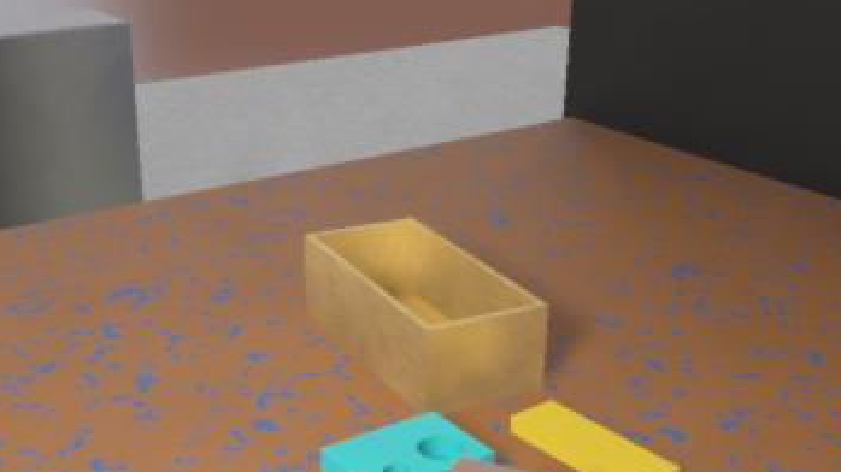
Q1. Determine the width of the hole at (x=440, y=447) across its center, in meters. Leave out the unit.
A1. 0.024

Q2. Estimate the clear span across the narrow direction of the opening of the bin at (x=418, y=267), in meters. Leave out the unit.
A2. 0.069

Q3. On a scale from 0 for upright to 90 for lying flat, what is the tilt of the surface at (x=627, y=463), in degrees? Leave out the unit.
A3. 89

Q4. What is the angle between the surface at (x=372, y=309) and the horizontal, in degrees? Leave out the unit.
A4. 89

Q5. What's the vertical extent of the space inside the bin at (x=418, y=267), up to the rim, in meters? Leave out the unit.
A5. 0.049

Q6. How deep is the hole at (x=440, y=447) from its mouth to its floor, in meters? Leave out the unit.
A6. 0.012

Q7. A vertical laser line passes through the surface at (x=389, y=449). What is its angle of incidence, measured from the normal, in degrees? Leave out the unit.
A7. 0

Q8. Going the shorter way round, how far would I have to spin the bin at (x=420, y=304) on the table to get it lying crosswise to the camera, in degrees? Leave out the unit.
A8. 61

